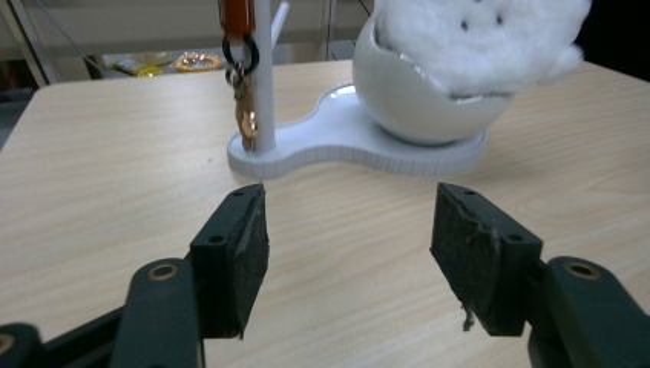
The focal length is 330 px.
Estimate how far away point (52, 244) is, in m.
0.192
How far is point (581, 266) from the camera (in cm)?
6.5
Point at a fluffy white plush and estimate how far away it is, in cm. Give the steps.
Pixel: (491, 46)
Edge pixels: (388, 48), (578, 48)
Apparent span = 578 - 388 = 190 px
True span ≈ 13.5 cm
Depth = focal length * true span / apparent span = 330 * 13.5 / 190 = 23.4 cm
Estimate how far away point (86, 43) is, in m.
1.247
